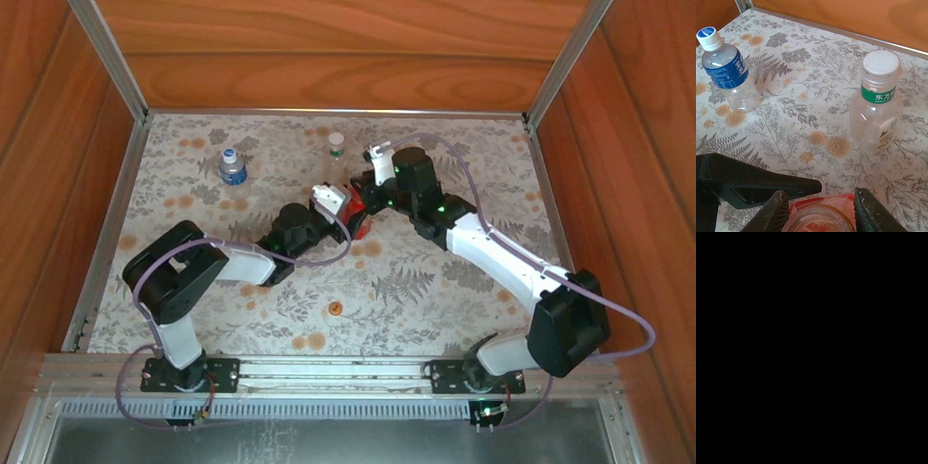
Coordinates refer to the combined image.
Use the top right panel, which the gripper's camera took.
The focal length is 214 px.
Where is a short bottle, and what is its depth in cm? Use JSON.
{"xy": [729, 78], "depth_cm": 34.6}
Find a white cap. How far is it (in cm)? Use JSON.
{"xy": [880, 61], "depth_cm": 21.9}
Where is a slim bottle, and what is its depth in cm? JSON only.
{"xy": [875, 116], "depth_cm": 26.1}
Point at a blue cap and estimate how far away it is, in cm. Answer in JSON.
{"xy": [705, 33], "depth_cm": 30.6}
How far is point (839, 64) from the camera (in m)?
0.46
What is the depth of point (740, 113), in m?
0.43
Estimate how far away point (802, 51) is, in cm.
50.7
